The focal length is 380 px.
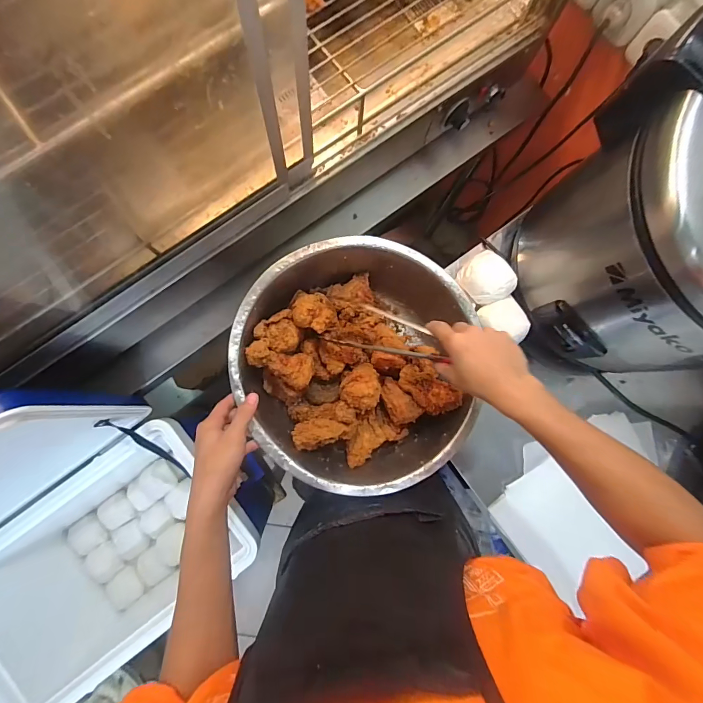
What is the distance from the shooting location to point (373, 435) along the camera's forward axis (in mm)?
621

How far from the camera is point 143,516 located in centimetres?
93.3

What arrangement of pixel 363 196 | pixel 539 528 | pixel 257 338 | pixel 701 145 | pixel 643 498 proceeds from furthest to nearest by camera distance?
pixel 363 196 → pixel 539 528 → pixel 257 338 → pixel 701 145 → pixel 643 498

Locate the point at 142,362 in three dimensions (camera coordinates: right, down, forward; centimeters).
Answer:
(-37.9, 2.0, 69.4)

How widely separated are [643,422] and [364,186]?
687mm

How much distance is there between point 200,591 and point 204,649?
52mm

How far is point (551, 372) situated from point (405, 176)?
47.4 cm

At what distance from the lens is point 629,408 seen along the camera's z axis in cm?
70.1

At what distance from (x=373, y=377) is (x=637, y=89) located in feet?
1.578

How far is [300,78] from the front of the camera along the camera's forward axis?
1.309ft

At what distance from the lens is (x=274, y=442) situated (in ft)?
1.782

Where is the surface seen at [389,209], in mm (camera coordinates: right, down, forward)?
(75, -276, 746)

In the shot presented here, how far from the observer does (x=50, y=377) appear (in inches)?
23.77

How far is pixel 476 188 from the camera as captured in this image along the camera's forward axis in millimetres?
1133

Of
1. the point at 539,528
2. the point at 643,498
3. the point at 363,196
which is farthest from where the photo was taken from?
the point at 363,196

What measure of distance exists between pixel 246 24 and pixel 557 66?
0.770 metres

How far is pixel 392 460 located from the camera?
0.614 m

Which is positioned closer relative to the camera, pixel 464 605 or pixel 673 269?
pixel 464 605

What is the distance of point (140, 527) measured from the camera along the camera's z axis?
92.9 centimetres

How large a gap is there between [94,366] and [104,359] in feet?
0.060

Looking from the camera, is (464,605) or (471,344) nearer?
(464,605)

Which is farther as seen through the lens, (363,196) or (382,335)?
(363,196)

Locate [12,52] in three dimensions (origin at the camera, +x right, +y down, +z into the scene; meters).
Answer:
(-0.323, -0.285, 0.365)
